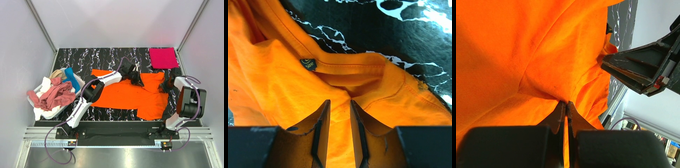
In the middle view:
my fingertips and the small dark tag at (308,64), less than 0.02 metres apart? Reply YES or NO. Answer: NO
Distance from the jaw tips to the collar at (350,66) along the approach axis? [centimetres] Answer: 1.5 centimetres
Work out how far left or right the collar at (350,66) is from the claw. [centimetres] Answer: 1.1 centimetres to the right
